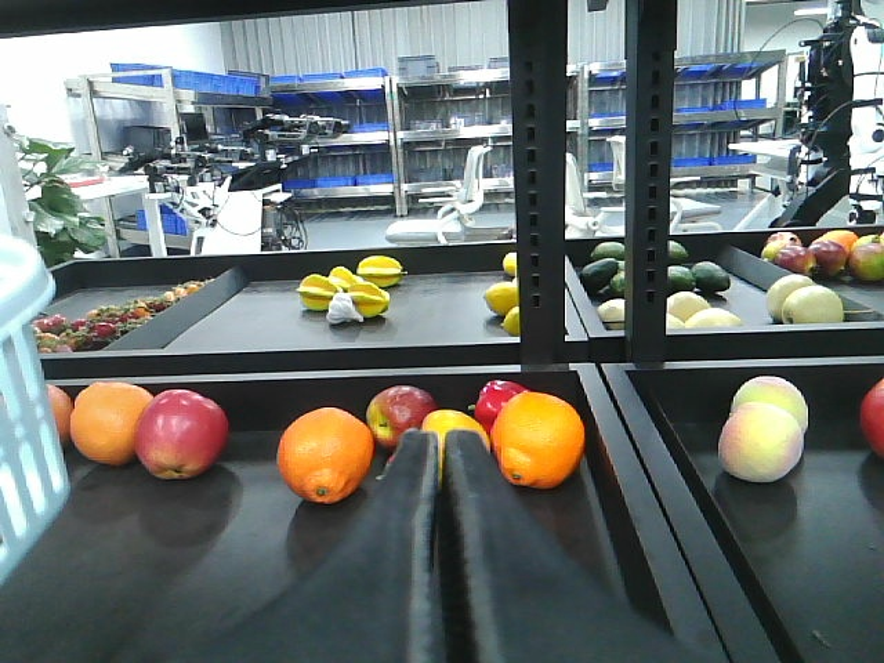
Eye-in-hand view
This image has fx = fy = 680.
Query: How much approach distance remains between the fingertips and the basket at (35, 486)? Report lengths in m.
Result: 0.216 meters
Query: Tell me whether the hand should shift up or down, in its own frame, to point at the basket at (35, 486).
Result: down
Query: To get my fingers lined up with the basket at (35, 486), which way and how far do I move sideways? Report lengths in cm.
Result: 22.0 centimeters to the left
